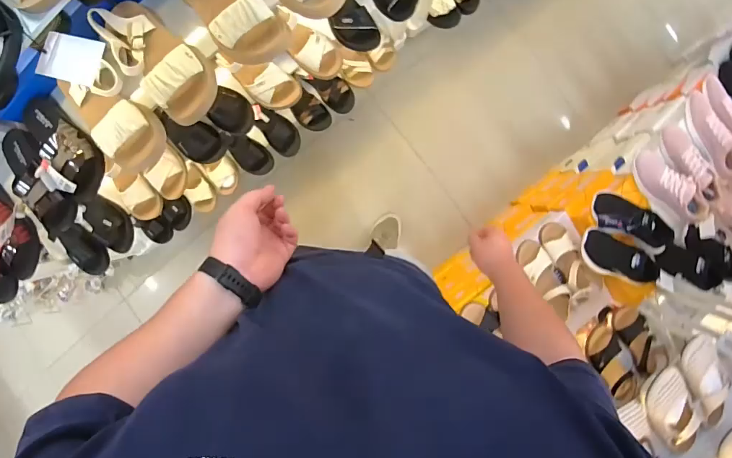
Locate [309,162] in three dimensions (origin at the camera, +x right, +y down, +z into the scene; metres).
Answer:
(-0.210, -0.253, 1.658)

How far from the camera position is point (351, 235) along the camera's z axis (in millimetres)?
1677

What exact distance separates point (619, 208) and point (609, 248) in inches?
5.62

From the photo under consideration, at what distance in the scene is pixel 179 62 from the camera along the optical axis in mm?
567

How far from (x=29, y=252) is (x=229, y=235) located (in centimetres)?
48.6

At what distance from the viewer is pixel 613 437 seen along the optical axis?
10.14 inches

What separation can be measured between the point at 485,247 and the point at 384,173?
926 mm

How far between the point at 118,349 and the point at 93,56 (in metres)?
0.287

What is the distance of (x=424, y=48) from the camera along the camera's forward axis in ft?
5.095

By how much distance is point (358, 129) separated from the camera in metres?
1.636

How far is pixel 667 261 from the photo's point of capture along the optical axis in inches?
40.21

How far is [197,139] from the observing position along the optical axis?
92.3cm

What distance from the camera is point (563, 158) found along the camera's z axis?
5.326 ft

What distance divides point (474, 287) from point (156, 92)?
0.985 metres

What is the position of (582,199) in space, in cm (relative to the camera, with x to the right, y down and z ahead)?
(64.5, -8.9, 119.9)

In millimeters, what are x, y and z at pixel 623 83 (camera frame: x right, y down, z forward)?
(1146, -624, 1624)

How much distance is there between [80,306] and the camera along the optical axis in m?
1.657
